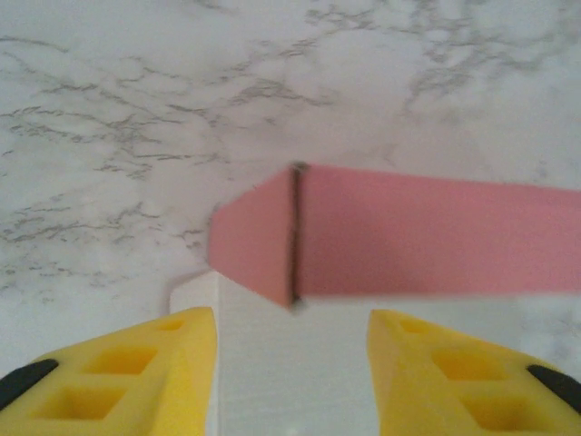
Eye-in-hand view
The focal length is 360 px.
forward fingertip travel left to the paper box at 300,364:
6.1 centimeters
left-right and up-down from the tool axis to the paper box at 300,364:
right: 0.4 centimeters; down: 9.3 centimeters
